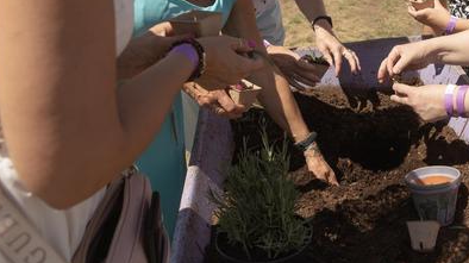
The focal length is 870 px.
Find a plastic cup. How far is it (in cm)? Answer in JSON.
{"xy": [435, 192], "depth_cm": 170.8}
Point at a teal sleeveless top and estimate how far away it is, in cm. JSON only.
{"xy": [147, 17], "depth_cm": 177.2}
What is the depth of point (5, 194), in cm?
102.8
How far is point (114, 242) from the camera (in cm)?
113.7
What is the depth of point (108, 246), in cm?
114.3
